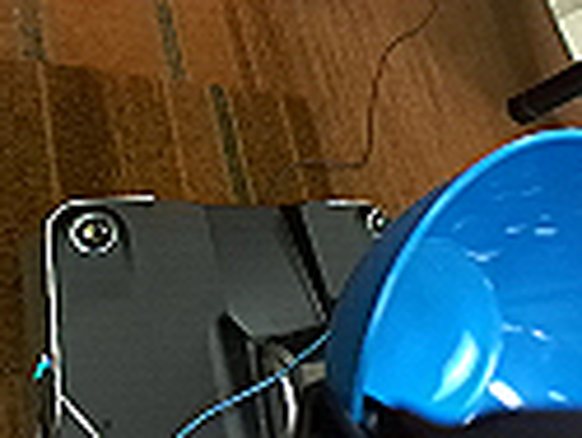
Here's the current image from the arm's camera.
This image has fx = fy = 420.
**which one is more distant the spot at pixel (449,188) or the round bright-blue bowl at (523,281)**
the round bright-blue bowl at (523,281)

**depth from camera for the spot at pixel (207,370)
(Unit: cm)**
approx. 50.2 cm

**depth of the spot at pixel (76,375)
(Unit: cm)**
approx. 45.1 cm

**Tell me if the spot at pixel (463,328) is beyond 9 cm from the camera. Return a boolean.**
true

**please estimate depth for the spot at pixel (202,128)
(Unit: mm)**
approx. 1038 mm

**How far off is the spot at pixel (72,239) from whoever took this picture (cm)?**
approx. 49.4 cm

